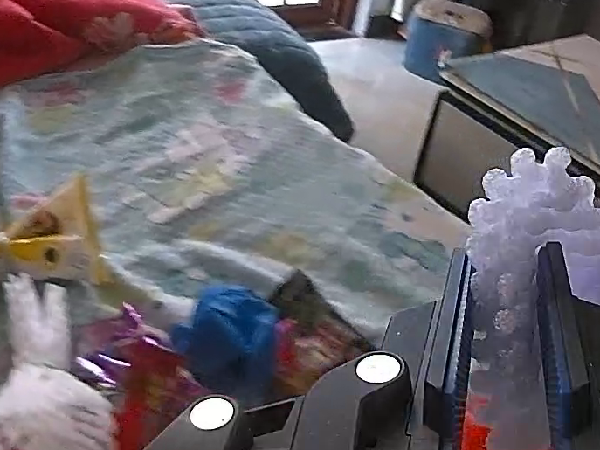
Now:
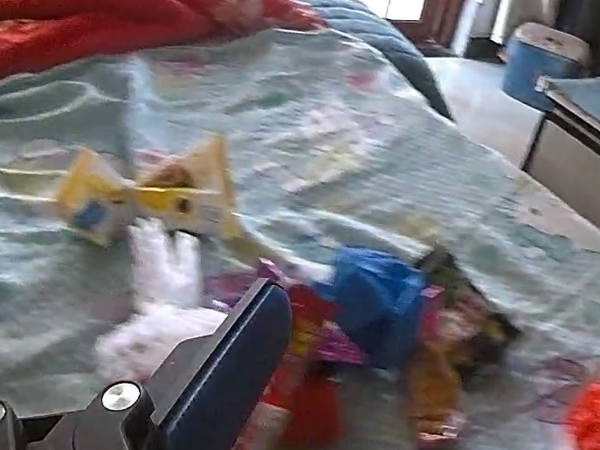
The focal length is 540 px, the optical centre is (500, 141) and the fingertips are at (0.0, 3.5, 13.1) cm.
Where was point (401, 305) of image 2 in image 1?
[253, 344]
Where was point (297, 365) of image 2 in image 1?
[152, 420]
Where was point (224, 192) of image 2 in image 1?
[88, 237]
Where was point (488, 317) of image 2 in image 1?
[349, 343]
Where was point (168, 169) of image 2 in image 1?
[37, 216]
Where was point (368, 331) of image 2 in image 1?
[224, 373]
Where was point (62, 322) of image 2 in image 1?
out of view
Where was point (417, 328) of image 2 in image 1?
[273, 364]
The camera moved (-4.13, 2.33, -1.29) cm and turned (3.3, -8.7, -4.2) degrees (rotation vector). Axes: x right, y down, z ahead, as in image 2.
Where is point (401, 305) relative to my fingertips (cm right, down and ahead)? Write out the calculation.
In image 1: (253, 344)
Lens distortion: too large to triangulate
Estimated depth: about 24.2 cm
Right of the camera: about -4.7 cm
Down from the camera: about 7.7 cm
From the fingertips = (right, down, depth) - fingertips = (-4.7, 7.7, 24.2) - (0.0, 3.5, 13.1) = (-4.7, 4.2, 11.1) cm
If I closed now, would that point be between the fingertips? no
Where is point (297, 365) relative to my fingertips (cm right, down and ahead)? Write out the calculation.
In image 1: (152, 420)
Lens distortion: too large to triangulate
Estimated depth: about 18.7 cm
Right of the camera: about -8.0 cm
Down from the camera: about 8.8 cm
From the fingertips = (right, down, depth) - fingertips = (-8.0, 8.8, 18.7) - (0.0, 3.5, 13.1) = (-8.0, 5.3, 5.6) cm
If I closed now, would that point be between the fingertips? no
